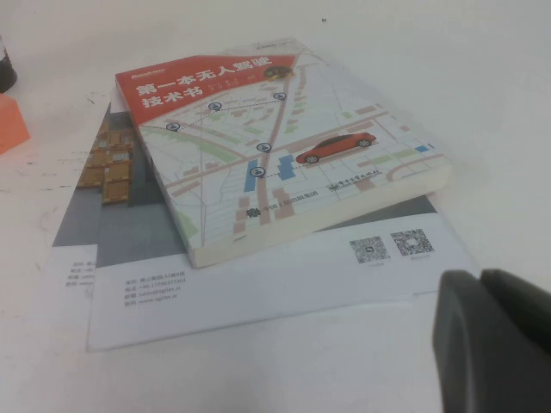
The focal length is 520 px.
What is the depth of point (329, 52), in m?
0.52
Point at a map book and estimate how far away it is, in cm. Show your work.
Location: (275, 146)
Edge pixels: (155, 173), (377, 99)
Size in the image = √((377 - 155)² + (173 - 99)²) = 234 px
Real size ≈ 18.0 cm
Distance = focal length · real size / size in the image = 520 · 18.0 / 234 = 40.0 cm
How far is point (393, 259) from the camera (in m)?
0.30
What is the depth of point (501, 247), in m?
0.31
